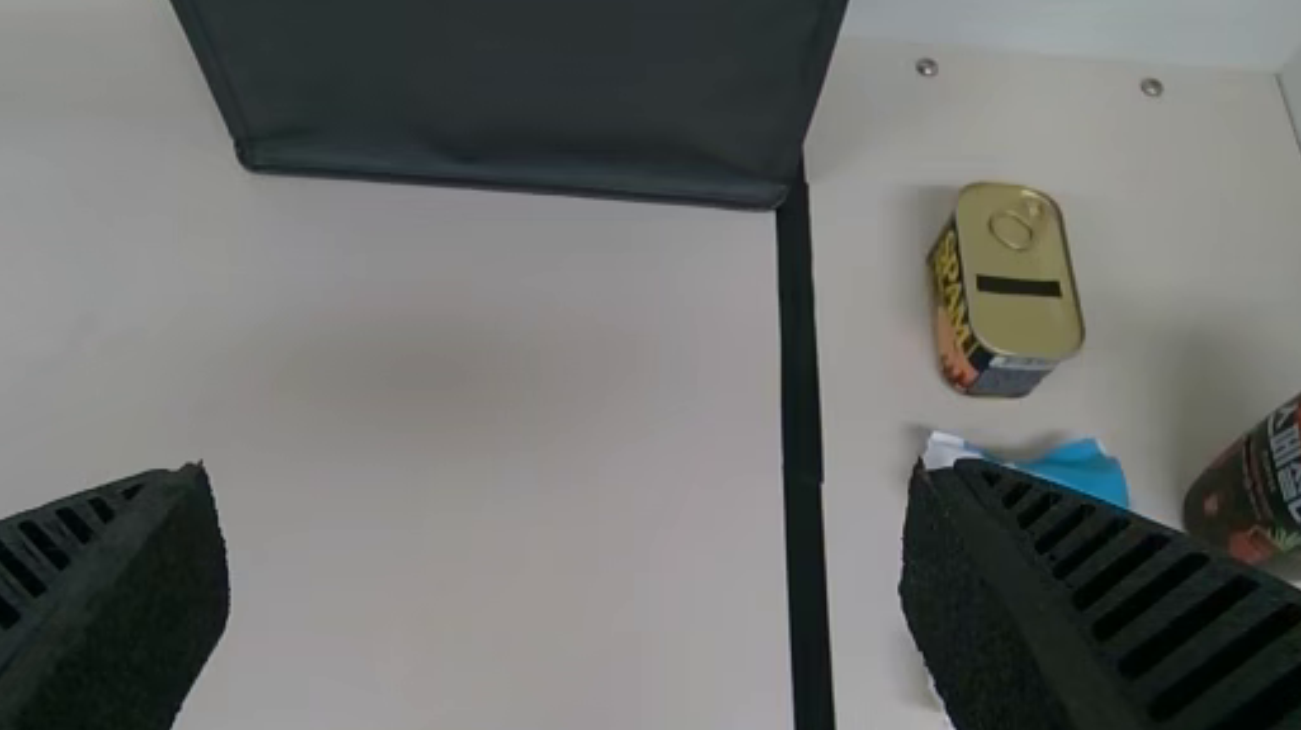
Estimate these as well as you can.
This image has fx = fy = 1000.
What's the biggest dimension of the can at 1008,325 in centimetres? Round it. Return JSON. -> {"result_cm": 11}
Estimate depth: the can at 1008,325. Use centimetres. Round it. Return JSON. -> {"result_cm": 46}
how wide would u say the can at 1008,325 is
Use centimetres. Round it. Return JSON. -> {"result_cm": 6}
